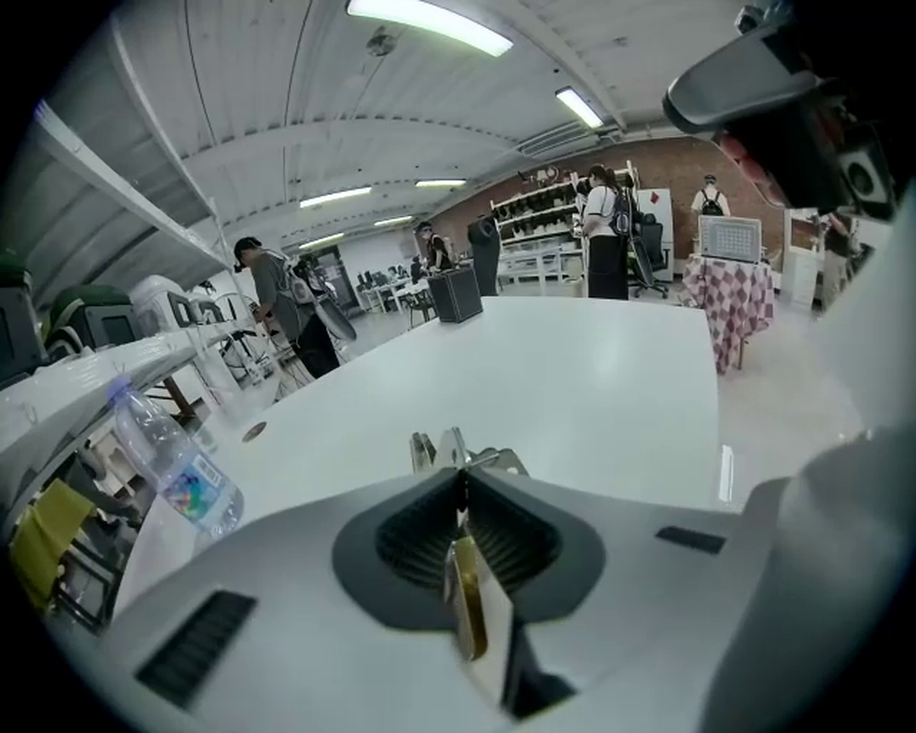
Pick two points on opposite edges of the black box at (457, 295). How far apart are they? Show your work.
Real size: about 11.0 cm
Opposite edges: (435, 302), (477, 289)
Size in the image = sqrt((477 - 435)^2 + (302 - 289)^2) = 44 px
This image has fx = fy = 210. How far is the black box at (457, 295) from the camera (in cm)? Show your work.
Distance from the camera = focal length * real size / size in the image = 210 * 11.0 / 44 = 52.5 cm
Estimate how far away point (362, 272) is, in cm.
452.3
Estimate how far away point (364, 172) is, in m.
2.62
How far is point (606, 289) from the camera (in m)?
1.59
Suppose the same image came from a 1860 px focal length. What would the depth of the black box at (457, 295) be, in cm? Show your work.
Distance from the camera = focal length * real size / size in the image = 1860 * 11.0 / 44 = 465.0 cm
